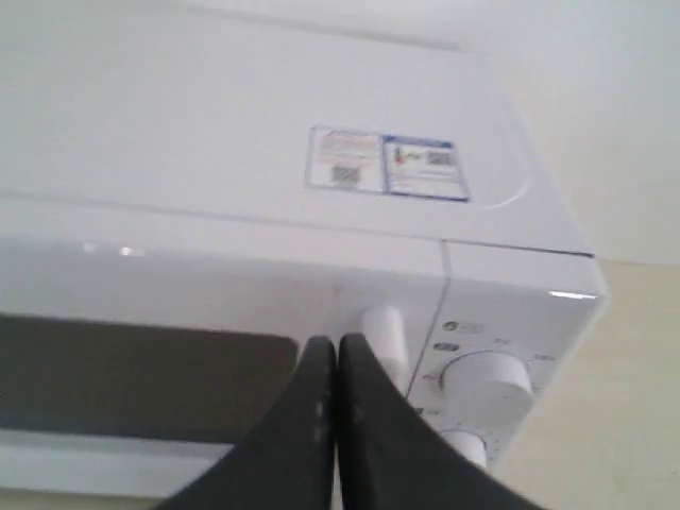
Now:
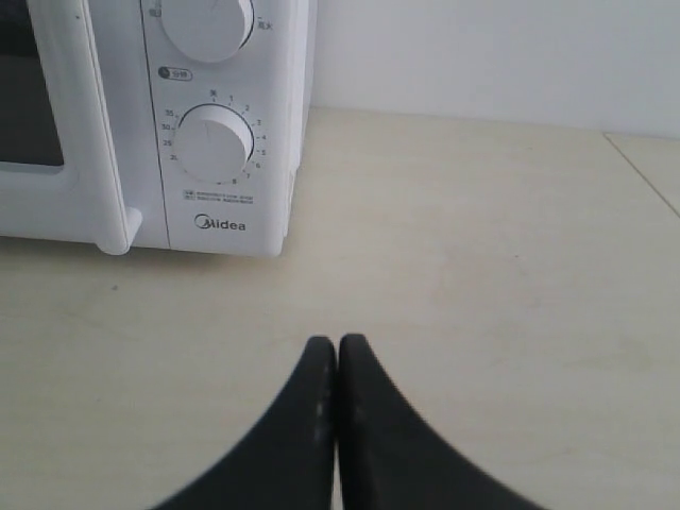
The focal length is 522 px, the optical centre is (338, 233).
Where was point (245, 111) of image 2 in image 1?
[488, 434]
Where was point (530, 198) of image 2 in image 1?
[672, 381]
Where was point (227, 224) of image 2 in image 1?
hidden
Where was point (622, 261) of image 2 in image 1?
out of view
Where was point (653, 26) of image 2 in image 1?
out of view
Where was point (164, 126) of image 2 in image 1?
hidden
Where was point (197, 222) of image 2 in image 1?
hidden
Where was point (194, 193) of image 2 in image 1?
hidden
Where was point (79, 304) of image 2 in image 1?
out of view
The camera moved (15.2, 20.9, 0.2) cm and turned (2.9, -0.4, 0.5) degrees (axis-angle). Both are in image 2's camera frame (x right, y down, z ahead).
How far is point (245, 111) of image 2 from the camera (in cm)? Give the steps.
Match in image 1: (488, 434)
Lens distortion: small
Without the rotation = (488, 434) rotated by (-2.9, 0.4, -0.5) degrees = (497, 464)
Disparity in y = 464 - 111 = 353 px
Pixels from centre = 464 - 233 = 231 px
Depth = (focal length * move down - pixels from centre * move ahead) / disparity = (522 * 20.9 - 231 * 0.2) / 353 = (10909.8 - 46.2) / 353 = 10863.6 / 353 = 30.8 cm
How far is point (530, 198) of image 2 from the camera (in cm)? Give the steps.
Match in image 1: (672, 381)
Lens distortion: small
Without the rotation = (672, 381) rotated by (-2.9, 0.4, -0.5) degrees = (684, 408)
Disparity in y = 408 - 198 = 210 px
Pixels from centre = 408 - 233 = 175 px
Depth = (focal length * move down - pixels from centre * move ahead) / disparity = (522 * 20.9 - 175 * 0.2) / 210 = (10909.8 - 35) / 210 = 10874.8 / 210 = 51.8 cm
